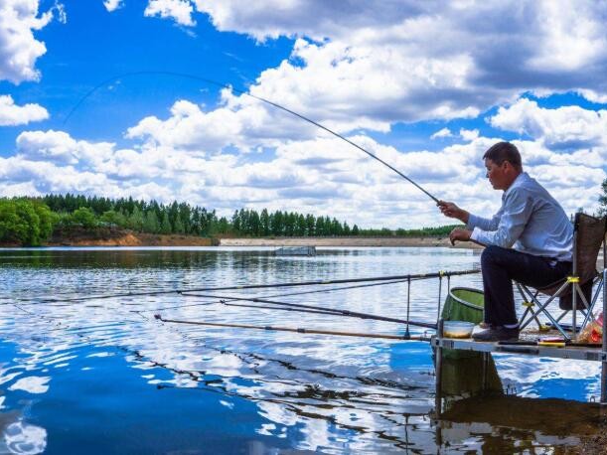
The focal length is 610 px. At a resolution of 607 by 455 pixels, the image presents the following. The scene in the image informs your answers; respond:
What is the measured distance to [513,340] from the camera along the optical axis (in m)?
6.88

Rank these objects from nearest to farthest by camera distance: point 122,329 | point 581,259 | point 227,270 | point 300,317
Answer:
point 581,259
point 122,329
point 300,317
point 227,270

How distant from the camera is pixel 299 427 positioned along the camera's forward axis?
22.8ft

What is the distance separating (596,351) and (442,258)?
6991 centimetres

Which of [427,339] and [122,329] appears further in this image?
[122,329]

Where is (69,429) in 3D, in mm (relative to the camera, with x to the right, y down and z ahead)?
(-2644, 2282, 6939)

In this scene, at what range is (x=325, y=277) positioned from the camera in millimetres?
36639

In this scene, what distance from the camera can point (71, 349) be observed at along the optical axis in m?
11.8

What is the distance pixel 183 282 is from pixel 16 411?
78.1 ft

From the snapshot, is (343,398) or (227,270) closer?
(343,398)

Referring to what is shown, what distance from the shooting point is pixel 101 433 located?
22.4 feet

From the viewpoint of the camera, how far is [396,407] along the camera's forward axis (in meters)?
7.69

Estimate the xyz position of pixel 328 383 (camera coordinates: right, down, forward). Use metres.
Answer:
(0.37, 2.31, 9.00)

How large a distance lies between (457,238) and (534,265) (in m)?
0.90

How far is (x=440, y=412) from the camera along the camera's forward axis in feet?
24.4

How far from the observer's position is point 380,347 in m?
11.9

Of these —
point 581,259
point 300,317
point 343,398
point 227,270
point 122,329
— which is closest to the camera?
point 581,259

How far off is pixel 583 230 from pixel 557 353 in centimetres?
139

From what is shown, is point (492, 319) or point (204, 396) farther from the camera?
point (204, 396)

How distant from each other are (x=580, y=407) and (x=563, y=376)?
1979 millimetres

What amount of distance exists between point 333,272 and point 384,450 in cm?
3676

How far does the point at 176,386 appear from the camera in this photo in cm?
889

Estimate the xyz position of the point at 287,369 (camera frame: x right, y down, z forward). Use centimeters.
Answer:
(-26, 233, 1008)
